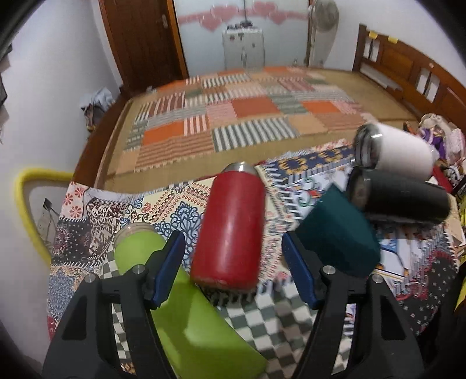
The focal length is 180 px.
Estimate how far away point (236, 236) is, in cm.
13.8
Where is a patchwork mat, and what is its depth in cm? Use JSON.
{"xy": [233, 117], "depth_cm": 66.2}
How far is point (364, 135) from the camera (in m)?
0.196
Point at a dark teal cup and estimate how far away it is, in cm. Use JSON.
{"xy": [338, 233], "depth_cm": 11.8}
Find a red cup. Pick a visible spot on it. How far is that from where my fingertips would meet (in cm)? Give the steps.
Where the fingertips would meet: pixel (233, 234), depth ≈ 13.1 cm
Red cup: pixel (230, 230), depth ≈ 14.0 cm
Ahead = object depth - fingertip depth = 14.0 - 13.1 = 0.9 cm
Right of the fingertips ≈ -0.2 cm
Down from the fingertips ≈ -0.1 cm
Straight-line distance = √(ahead² + right² + down²) = √(0.9² + (-0.2)² + (-0.1)²) = 0.9 cm
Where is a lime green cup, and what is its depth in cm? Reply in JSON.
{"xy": [186, 315], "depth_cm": 10.1}
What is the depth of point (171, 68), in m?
1.959
